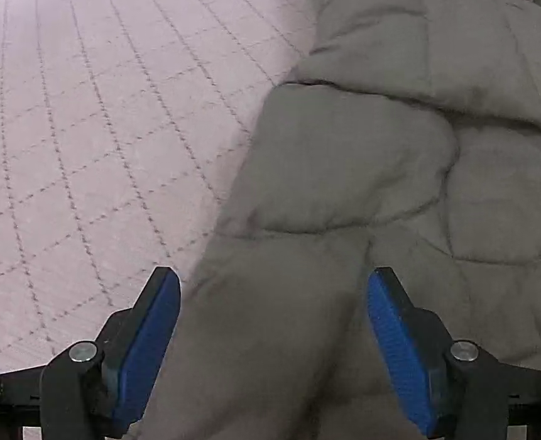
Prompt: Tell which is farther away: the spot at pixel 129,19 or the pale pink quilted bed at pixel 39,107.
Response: Comparing the spot at pixel 129,19 with the pale pink quilted bed at pixel 39,107, the object at greater depth is the spot at pixel 129,19.

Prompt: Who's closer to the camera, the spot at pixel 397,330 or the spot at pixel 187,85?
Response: Measured from the camera, the closer of the spot at pixel 397,330 and the spot at pixel 187,85 is the spot at pixel 397,330.

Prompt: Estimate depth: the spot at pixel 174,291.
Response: The camera is separated from the spot at pixel 174,291 by 11.1 centimeters.

